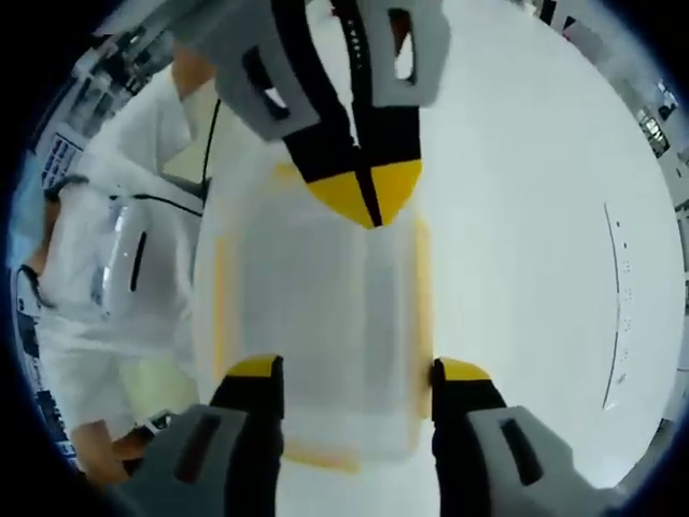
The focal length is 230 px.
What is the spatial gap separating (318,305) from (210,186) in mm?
219

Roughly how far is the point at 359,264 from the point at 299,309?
66 mm

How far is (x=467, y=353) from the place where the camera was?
6.38 inches

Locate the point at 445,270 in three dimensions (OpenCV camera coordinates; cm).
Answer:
(7.3, 0.7, 17.8)

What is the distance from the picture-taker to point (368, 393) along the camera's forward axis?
17.0 centimetres

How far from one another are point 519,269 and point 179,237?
0.482 m

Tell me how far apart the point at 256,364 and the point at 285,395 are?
4.76 inches

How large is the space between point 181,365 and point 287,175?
0.456 m

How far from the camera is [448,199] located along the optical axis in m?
0.188

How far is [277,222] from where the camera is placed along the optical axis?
21.2 centimetres

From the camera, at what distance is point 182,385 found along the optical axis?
890 mm

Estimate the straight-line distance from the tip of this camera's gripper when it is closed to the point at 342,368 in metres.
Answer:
0.065

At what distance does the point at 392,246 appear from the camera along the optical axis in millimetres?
189

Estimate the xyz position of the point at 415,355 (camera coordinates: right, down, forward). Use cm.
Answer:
(4.8, 7.7, 17.0)

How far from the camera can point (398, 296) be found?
0.181m

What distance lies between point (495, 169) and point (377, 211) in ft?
0.541

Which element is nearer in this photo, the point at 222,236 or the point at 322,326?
the point at 322,326

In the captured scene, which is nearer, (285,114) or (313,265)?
(285,114)

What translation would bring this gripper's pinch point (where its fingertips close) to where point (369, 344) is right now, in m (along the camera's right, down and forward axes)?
(-0.001, 0.012, 0.050)

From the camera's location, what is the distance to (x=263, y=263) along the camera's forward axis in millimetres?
207

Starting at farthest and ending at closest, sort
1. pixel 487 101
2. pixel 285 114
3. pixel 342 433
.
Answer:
pixel 487 101 > pixel 342 433 > pixel 285 114

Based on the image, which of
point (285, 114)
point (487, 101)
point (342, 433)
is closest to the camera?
point (285, 114)

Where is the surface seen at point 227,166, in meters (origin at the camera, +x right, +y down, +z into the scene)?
(-0.169, -0.126, 0.243)

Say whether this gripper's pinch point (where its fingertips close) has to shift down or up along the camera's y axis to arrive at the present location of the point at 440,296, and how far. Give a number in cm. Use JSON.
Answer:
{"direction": "up", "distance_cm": 2.7}

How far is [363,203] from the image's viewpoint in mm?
100

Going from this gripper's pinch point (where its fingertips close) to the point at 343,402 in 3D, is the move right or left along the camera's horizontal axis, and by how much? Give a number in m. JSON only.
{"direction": "left", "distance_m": 0.022}
